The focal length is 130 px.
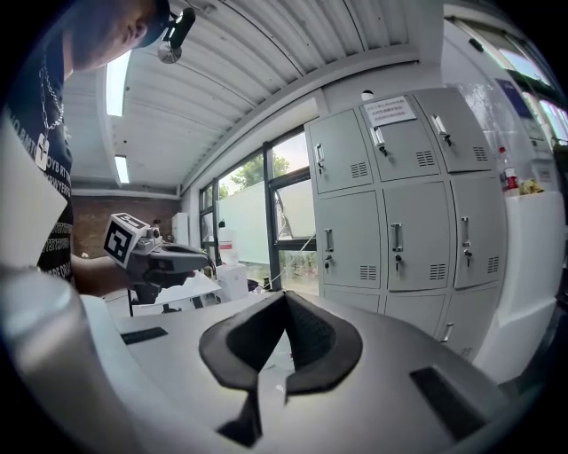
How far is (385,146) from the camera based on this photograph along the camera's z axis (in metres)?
0.456

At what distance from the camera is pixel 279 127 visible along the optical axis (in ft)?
5.119

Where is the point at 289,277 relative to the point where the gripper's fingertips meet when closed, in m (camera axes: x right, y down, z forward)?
(0.064, 0.677, 1.663)

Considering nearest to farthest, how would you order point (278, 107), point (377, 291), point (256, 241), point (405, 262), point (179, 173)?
point (405, 262) < point (377, 291) < point (278, 107) < point (256, 241) < point (179, 173)

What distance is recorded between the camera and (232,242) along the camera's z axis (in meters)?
1.584

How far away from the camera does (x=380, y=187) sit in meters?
0.484

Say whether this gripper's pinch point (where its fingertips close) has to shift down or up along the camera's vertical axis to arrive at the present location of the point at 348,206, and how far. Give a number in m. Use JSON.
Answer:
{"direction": "up", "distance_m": 0.137}

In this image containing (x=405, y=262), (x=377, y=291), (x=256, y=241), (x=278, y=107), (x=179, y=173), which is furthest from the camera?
(x=179, y=173)

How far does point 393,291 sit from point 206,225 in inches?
145.28

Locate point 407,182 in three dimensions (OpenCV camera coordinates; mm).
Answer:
(489, -171, 414)

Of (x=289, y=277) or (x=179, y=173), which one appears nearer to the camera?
(x=289, y=277)

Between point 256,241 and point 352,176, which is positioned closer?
point 352,176

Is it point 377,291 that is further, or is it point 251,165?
point 251,165

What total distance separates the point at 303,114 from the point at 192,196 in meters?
3.279

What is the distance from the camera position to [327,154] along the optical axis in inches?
24.45

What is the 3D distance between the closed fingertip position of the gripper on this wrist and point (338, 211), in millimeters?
560

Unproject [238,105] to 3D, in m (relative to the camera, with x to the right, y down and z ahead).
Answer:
(-0.641, -1.616, 1.411)

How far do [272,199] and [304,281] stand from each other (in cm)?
117.6

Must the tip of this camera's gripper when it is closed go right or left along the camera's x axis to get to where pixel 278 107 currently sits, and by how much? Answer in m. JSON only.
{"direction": "left", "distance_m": 0.083}

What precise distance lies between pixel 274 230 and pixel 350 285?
4.301ft

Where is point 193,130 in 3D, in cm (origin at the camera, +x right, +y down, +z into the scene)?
(-148.2, -151.0, 163.5)

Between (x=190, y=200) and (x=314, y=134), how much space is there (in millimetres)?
3614

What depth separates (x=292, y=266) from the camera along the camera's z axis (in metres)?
1.741

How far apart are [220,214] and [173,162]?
161.3 centimetres

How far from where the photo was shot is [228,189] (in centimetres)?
256.3

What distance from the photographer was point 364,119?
496 millimetres

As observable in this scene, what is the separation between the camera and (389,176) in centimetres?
46.0
